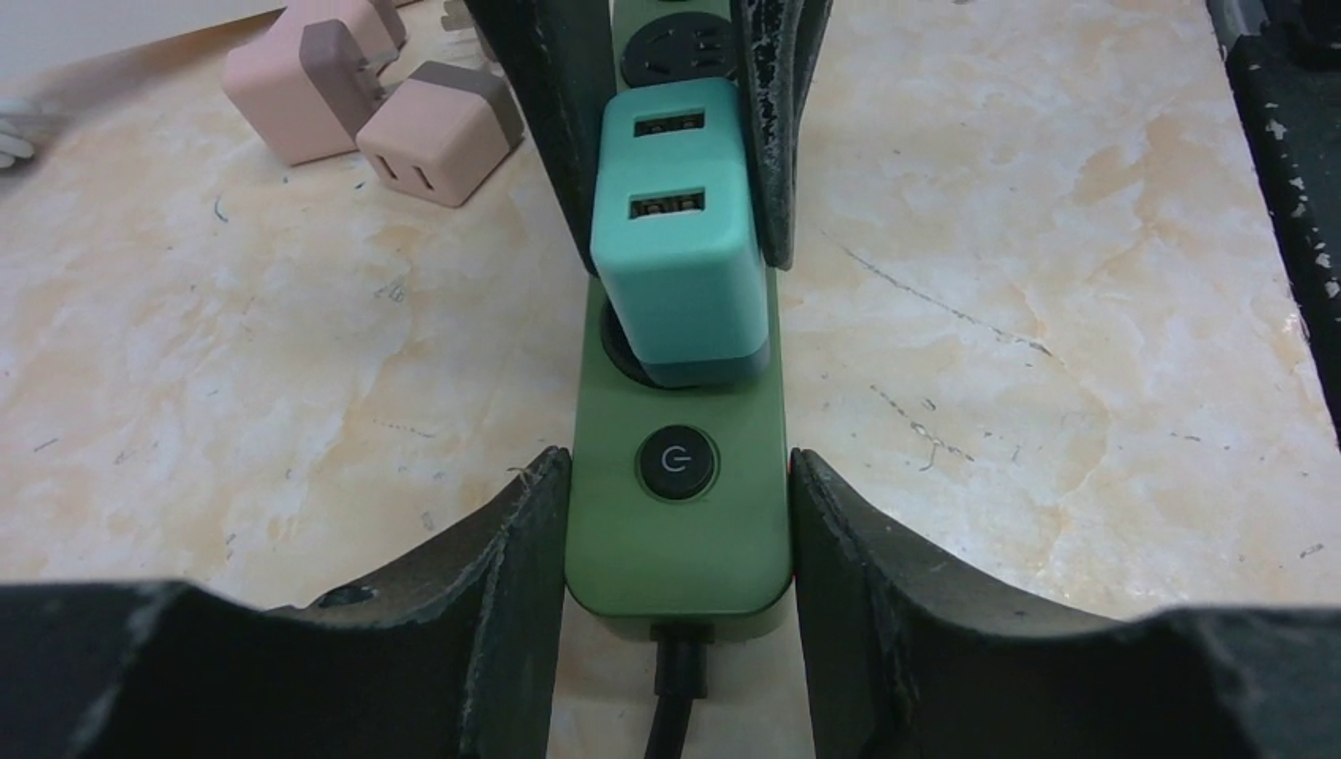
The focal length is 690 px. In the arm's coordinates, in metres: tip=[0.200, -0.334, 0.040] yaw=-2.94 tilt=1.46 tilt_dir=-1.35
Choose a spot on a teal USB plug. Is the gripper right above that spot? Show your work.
Teal USB plug: pixel (677, 260)
Going straight down, the gripper lands at: (681, 468)
Offset right in the picture ~ 0.010 m
Offset up in the picture ~ 0.007 m
Picture right, in the arm's axes = (cos(yaw), sin(yaw)) = (cos(-2.94), sin(-2.94)) = (-0.980, -0.200)
Picture up, in the arm's axes = (-sin(yaw), cos(yaw)) = (0.200, -0.980)
Move = offset right * picture right + offset up * picture up = 0.010 * (-0.980, -0.200) + 0.007 * (0.200, -0.980) = (-0.008, -0.009) m
Goal = tip + move = (0.200, -0.334) + (-0.008, -0.009) = (0.192, -0.343) m
Distance to move = sqrt((-0.008)**2 + (-0.009)**2) = 0.012 m
Lined up (within 0.02 m)? 0.012 < 0.02, so yes
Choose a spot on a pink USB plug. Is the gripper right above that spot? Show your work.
Pink USB plug: pixel (440, 135)
Going straight down, the gripper lands at: (681, 468)
Offset right in the picture ~ -0.084 m
Offset up in the picture ~ 0.130 m
Picture right, in the arm's axes = (cos(yaw), sin(yaw)) = (cos(-2.94), sin(-2.94)) = (-0.980, -0.200)
Picture up, in the arm's axes = (-sin(yaw), cos(yaw)) = (0.200, -0.980)
Move = offset right * picture right + offset up * picture up = -0.084 * (-0.980, -0.200) + 0.130 * (0.200, -0.980) = (0.108, -0.111) m
Goal = tip + move = (0.200, -0.334) + (0.108, -0.111) = (0.308, -0.445) m
Distance to move = sqrt(0.108**2 + (-0.111)**2) = 0.155 m
Lined up (within 0.02 m)? 0.155 >= 0.02, so no
